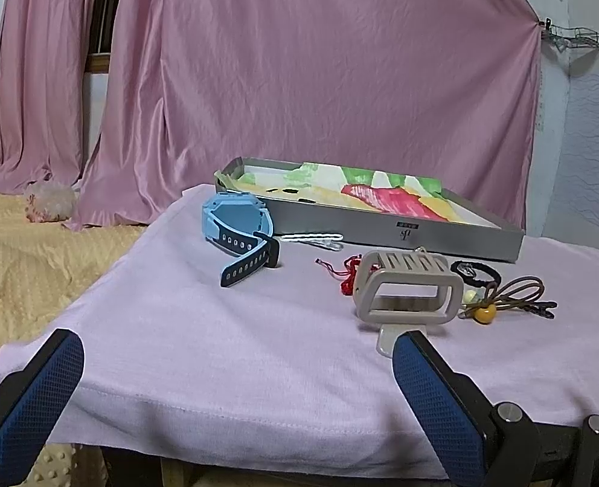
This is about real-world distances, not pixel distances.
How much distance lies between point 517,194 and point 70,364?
4.953ft

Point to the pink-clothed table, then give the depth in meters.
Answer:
(244, 350), 0.184 meters

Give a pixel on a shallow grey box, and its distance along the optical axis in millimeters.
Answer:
[396, 226], 348 millimeters

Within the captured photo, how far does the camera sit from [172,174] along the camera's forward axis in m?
0.983

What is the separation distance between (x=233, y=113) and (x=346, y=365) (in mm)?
1048

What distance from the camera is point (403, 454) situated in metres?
0.149

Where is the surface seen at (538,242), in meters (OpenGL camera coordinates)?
(0.381, -0.003, -0.499)

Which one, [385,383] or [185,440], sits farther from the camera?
[385,383]

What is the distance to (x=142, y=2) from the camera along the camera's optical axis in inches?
38.08

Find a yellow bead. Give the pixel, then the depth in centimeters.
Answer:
(485, 315), 24.5 centimeters

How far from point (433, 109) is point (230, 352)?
121.2 cm

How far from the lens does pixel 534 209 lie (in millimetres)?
1365

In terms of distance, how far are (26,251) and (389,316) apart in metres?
0.979

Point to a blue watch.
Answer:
[238, 229]

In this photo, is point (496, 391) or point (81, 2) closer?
point (496, 391)

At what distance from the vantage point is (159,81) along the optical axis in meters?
1.027

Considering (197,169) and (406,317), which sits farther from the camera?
(197,169)

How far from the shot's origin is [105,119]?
3.536 ft

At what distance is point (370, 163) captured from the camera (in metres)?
1.198

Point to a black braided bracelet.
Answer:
(476, 272)

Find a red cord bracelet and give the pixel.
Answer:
[345,274]

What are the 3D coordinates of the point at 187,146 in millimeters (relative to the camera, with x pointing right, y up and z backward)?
(-333, 293, -1058)

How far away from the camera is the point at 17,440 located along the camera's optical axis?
56 millimetres
